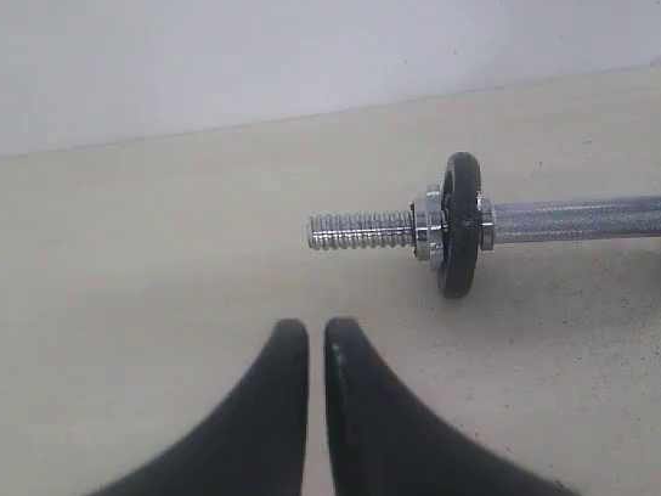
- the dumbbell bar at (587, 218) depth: 364 millimetres
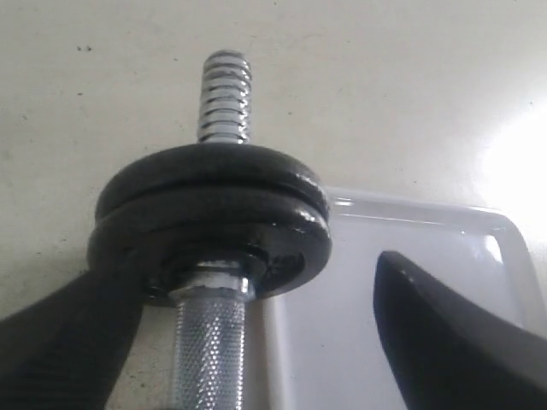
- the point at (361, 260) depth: 259 millimetres
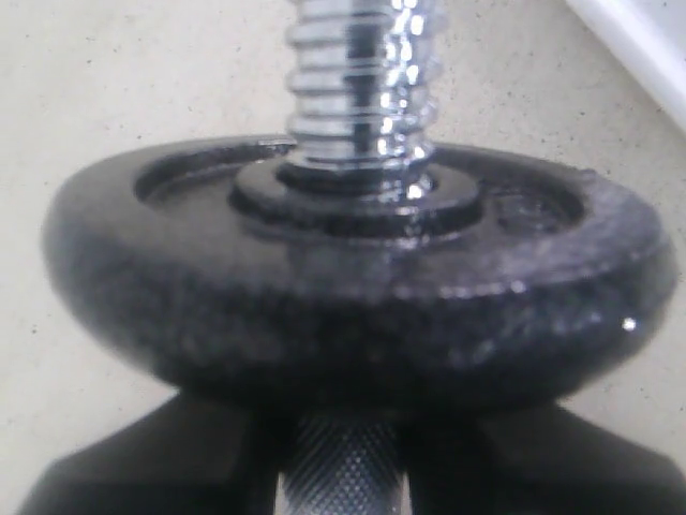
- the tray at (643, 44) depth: 158 millimetres
